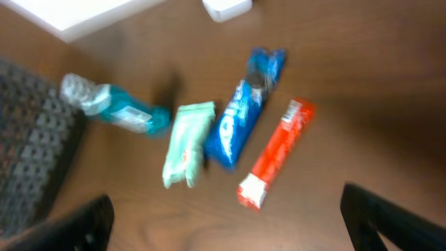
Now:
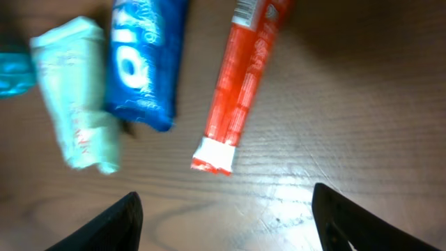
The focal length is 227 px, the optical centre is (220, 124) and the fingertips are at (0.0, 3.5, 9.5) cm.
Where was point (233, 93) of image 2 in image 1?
[272, 152]
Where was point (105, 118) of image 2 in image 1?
[200, 149]
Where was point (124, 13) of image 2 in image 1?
[234, 103]
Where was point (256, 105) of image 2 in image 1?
[283, 172]
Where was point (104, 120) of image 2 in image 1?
[199, 150]
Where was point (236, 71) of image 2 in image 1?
[277, 140]
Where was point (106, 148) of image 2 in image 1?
[194, 162]
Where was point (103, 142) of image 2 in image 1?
[193, 159]
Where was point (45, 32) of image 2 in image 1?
[189, 104]
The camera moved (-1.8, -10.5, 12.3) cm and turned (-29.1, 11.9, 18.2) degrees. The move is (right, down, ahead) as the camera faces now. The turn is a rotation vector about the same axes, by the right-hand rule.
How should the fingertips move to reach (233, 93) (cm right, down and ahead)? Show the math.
Match in image 1: (272, 152)
Lens distortion: small
Corrected for the turn = (272, 152) rotated by (29.1, -11.9, -18.2) degrees = (213, 23)
Shift in y = 23 − 93 = -70 px
Pixels from centre = 23 − 124 = -101 px
Depth = (focal length × move down − pixels from centre × move ahead) ÷ shift = (227 × (-10.5) − (-101) × 12.3) ÷ (-70) = (-2383.5 − (-1242.3)) ÷ (-70) = -1141.2 ÷ (-70) = 16.3 cm
Right of the camera = (x − centre x) × depth ÷ focal length = (233 − 220) × 16.3 ÷ 227 = 0.9 cm
Down from the camera = (y − centre y) × depth ÷ focal length = (93 − 124) × 16.3 ÷ 227 = -2.2 cm
From the fingertips = (right, down, depth) − fingertips = (0.9, -2.2, 16.3) − (0.0, 3.5, 9.5) = (0.9, -5.7, 6.8) cm
Between the fingers? no
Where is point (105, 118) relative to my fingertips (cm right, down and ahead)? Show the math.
Match in image 1: (200, 149)
Lens distortion: small
Corrected for the turn = (200, 149) rotated by (29.1, -11.9, -18.2) degrees = (138, 43)
Shift in y = 43 − 118 = -75 px
Pixels from centre = 43 − 124 = -81 px
Depth = (focal length × move down − pixels from centre × move ahead) ÷ shift = (227 × (-10.5) − (-81) × 12.3) ÷ (-75) = (-2383.5 − (-996.3)) ÷ (-75) = -1387.2 ÷ (-75) = 18.5 cm
Right of the camera = (x − centre x) × depth ÷ focal length = (105 − 220) × 18.5 ÷ 227 = -9.4 cm
Down from the camera = (y − centre y) × depth ÷ focal length = (118 − 124) × 18.5 ÷ 227 = -0.5 cm
From the fingertips = (right, down, depth) − fingertips = (-9.4, -0.5, 18.5) − (0.0, 3.5, 9.5) = (-9.4, -4.0, 9.0) cm
Between the fingers? no
